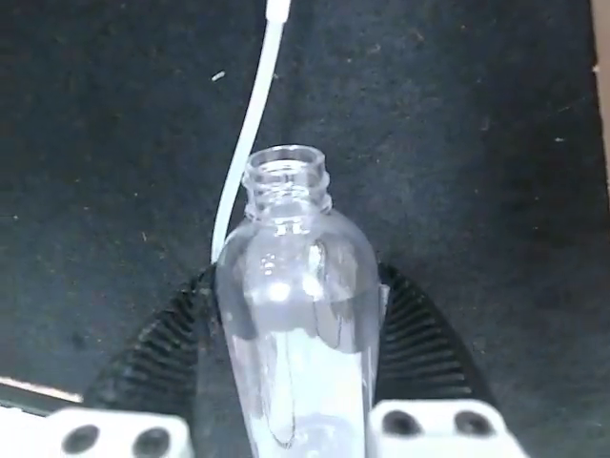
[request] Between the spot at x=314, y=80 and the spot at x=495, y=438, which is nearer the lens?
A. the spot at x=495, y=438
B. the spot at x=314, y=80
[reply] A
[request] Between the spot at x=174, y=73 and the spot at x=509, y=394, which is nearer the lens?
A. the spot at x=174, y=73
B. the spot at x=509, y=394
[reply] A
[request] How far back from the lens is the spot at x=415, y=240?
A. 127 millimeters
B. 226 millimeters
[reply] A
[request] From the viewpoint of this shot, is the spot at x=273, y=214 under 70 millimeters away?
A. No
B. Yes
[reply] A
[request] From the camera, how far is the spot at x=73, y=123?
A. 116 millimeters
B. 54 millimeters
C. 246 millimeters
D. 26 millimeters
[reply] A
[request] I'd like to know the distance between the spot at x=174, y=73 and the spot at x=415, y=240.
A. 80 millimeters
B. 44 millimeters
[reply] A
